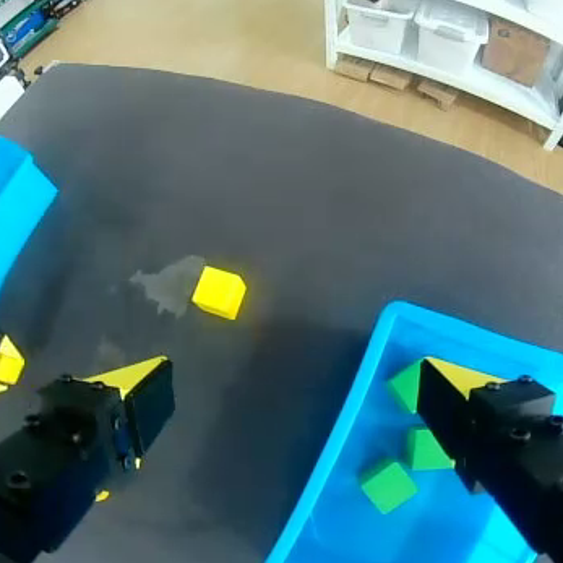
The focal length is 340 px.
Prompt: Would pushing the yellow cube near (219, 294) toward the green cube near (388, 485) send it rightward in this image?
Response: yes

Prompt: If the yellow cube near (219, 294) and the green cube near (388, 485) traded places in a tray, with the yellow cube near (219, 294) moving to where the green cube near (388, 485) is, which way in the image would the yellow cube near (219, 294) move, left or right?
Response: right

